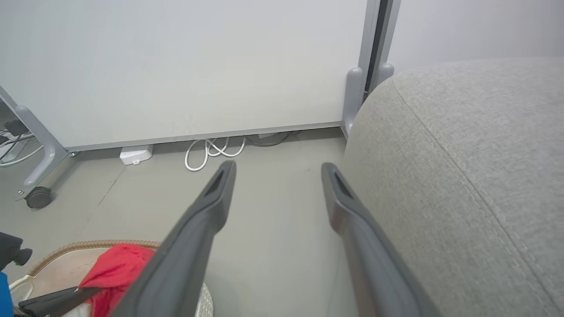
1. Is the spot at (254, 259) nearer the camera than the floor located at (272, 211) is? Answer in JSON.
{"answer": true}
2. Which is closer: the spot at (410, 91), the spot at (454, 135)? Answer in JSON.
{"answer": "spot at (454, 135)"}
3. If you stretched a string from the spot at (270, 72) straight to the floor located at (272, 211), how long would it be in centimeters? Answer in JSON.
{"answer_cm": 35.4}
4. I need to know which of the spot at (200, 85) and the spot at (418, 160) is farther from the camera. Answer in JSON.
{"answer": "spot at (200, 85)"}
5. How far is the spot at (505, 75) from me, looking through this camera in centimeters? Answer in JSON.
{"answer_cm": 22.0}
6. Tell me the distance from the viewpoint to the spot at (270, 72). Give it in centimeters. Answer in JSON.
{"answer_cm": 55.0}
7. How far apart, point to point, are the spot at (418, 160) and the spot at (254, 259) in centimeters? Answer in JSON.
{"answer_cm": 39.0}
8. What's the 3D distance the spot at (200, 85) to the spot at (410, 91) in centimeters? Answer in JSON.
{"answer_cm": 49.3}
